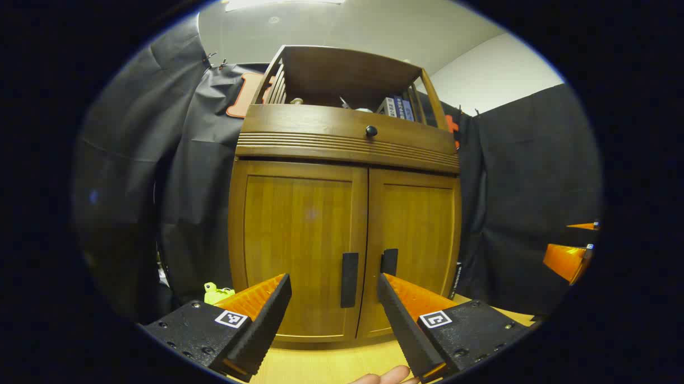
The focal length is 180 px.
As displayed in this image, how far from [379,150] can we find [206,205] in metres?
0.621

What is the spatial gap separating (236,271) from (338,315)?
0.772 ft

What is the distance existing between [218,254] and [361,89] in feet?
3.344

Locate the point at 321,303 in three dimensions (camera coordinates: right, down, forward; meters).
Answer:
(-0.039, 0.254, 0.292)

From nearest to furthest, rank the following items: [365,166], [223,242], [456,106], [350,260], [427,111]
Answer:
[350,260], [365,166], [223,242], [427,111], [456,106]

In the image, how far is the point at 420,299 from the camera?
9.1cm

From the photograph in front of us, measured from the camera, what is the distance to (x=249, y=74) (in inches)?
25.46

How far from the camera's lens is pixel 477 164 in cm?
92.0

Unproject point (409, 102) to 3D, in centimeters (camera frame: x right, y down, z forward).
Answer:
(29.4, -43.7, 64.4)

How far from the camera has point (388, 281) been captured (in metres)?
0.129

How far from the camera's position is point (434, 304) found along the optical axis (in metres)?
0.081

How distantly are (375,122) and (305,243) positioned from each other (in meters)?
0.321

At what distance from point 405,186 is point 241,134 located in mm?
355

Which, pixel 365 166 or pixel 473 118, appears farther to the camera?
pixel 473 118

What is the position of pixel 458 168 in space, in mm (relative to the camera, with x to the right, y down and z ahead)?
(305, -70, 393)

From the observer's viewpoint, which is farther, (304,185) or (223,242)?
(223,242)

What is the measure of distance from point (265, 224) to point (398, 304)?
0.265m

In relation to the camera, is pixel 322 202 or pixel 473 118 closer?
pixel 322 202

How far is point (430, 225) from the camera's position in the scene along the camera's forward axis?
1.182 feet

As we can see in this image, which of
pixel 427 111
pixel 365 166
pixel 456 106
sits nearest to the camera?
pixel 365 166

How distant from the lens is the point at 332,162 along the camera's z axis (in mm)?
333

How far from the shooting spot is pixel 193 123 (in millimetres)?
480

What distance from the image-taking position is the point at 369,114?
1.209 feet
